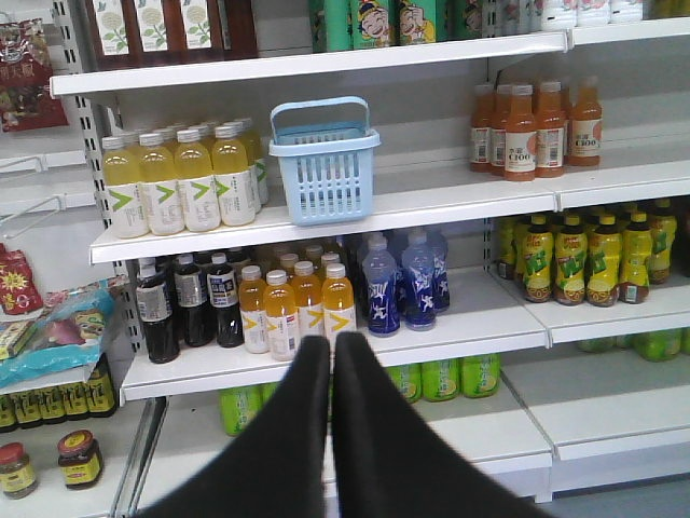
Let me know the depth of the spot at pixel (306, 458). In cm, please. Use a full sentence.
The z-distance from the camera to the spot at pixel (306, 458) is 7.1 cm.
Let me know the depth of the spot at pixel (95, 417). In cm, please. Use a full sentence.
The z-distance from the camera to the spot at pixel (95, 417) is 138.4 cm.
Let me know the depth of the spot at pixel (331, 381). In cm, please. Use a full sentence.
The z-distance from the camera to the spot at pixel (331, 381) is 9.9 cm.
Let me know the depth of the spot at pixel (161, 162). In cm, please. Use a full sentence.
The z-distance from the camera to the spot at pixel (161, 162) is 94.7 cm.
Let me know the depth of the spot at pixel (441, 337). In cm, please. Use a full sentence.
The z-distance from the camera to the spot at pixel (441, 337) is 114.3 cm.
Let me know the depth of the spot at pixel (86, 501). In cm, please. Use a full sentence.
The z-distance from the camera to the spot at pixel (86, 501) is 111.8 cm.
